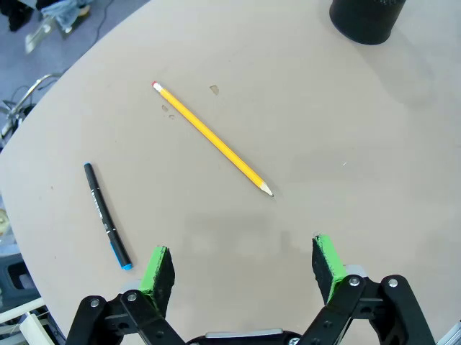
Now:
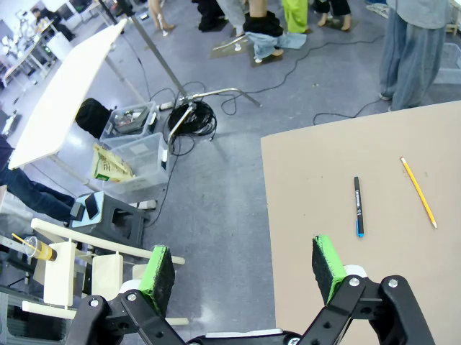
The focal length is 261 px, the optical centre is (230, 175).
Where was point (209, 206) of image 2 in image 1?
hidden
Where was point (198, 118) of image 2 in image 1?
hidden
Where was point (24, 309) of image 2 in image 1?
out of view
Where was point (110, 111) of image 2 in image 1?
hidden
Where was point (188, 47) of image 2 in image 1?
hidden
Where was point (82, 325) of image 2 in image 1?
on the gripper
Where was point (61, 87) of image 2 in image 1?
out of view
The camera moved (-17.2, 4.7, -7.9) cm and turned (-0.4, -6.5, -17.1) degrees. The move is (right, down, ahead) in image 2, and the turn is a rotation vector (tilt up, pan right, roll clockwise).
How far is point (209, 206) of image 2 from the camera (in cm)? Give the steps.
Same point in image 1: hidden, so can't triangulate
Estimated depth ≈ 163.1 cm
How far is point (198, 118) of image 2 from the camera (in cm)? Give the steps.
Same point in image 1: hidden, so can't triangulate
Estimated depth ≈ 201.1 cm
